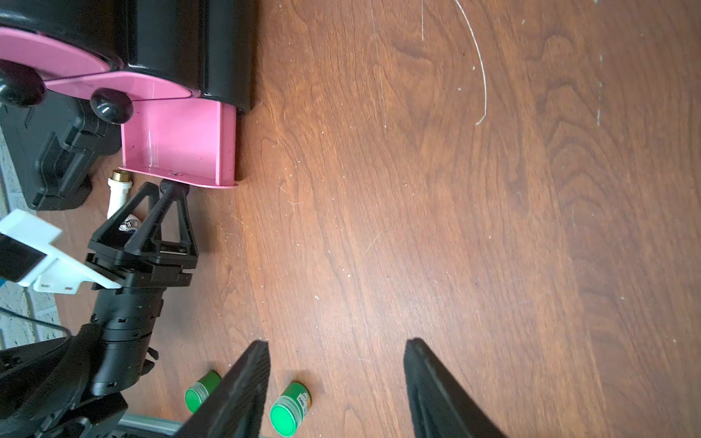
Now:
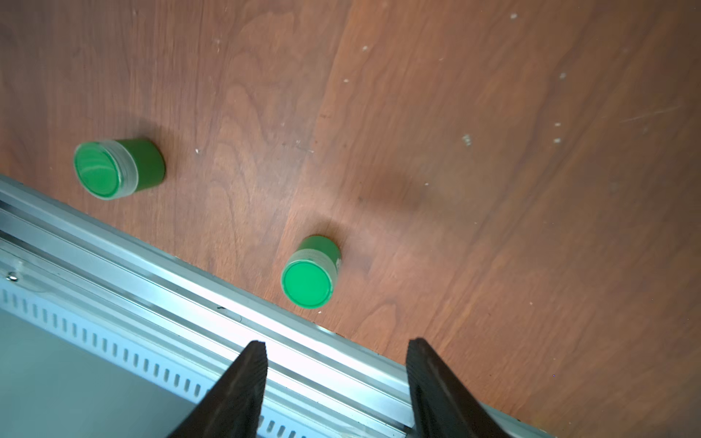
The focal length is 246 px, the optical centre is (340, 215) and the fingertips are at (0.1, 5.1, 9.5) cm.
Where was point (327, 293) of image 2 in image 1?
[293, 429]
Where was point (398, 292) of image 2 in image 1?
[346, 397]
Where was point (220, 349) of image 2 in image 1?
out of view
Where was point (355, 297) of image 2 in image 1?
[330, 414]
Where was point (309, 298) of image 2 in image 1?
[285, 429]
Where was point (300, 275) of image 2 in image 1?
[276, 416]
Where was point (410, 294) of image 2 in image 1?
[353, 396]
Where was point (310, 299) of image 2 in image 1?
[286, 430]
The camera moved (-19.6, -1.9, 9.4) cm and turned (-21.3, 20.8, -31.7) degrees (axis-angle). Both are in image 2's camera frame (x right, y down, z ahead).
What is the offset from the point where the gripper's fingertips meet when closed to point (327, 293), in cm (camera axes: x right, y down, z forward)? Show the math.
Match in image 1: (293, 429)
Lens distortion: small
With the camera's turn undone = (293, 429) rotated by (21.3, -20.8, 31.7) degrees = (125, 257)
Parallax in x = 125 - 327 = -202 px
Pixels from centre = 125 - 340 = -215 px
Depth = (focal length × move right - pixels from centre × move ahead) / parallax = (246 × (-19.6) - (-215) × 9.4) / (-202) = (-4821.6 - (-2021)) / (-202) = -2800.6 / (-202) = 13.9 cm
Right of the camera ≈ -0.8 cm
Down from the camera ≈ 4.1 cm
From the fingertips = (right, down, depth) - fingertips = (-0.8, 4.1, 13.9) - (0.1, 5.1, 9.5) = (-0.9, -1.0, 4.4) cm
Would closing now pinch that exact spot? no
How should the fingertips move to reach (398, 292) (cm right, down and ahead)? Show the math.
Match in image 1: (346, 397)
Lens distortion: small
With the camera's turn undone = (346, 397) rotated by (21.3, -20.8, 31.7) degrees = (194, 252)
Parallax in x = 194 - 398 = -204 px
Pixels from centre = 194 - 340 = -146 px
Depth = (focal length × move right - pixels from centre × move ahead) / parallax = (246 × (-19.6) - (-146) × 9.4) / (-204) = (-4821.6 - (-1372.4)) / (-204) = -3449.2 / (-204) = 16.9 cm
Right of the camera ≈ 3.9 cm
Down from the camera ≈ 4.9 cm
From the fingertips = (right, down, depth) - fingertips = (3.9, 4.9, 16.9) - (0.1, 5.1, 9.5) = (3.8, -0.2, 7.4) cm
Would closing now pinch that exact spot? no
